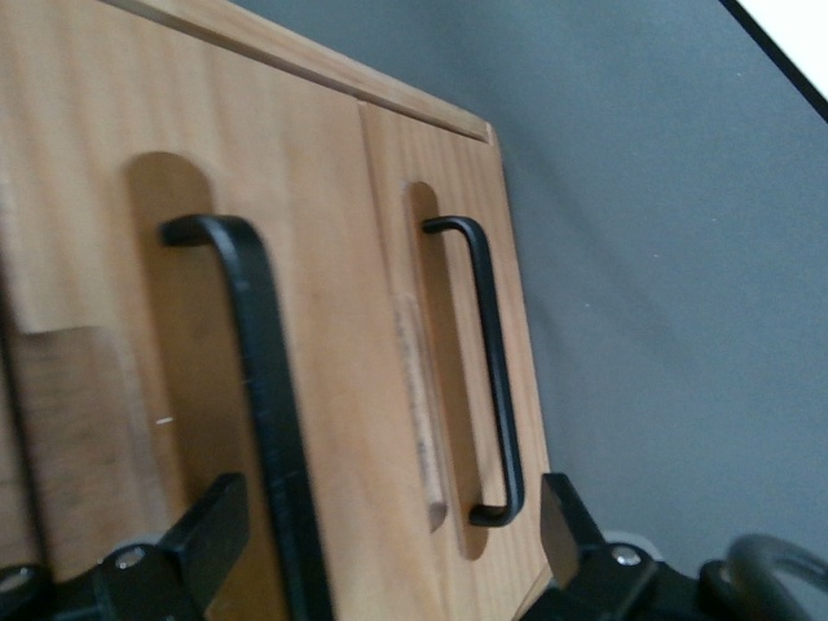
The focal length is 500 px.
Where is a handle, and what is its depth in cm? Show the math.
Pixel: (239, 249)
Edges: (203, 215), (327, 579)
Size in pixels = √((327 − 203)² + (579 − 215)²) = 385 px
True size ≈ 11.1 cm
Depth = focal length × true size / size in pixels = 500 × 11.1 / 385 = 14.4 cm
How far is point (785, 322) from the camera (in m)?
0.296
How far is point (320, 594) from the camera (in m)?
0.141
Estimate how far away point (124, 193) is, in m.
0.149
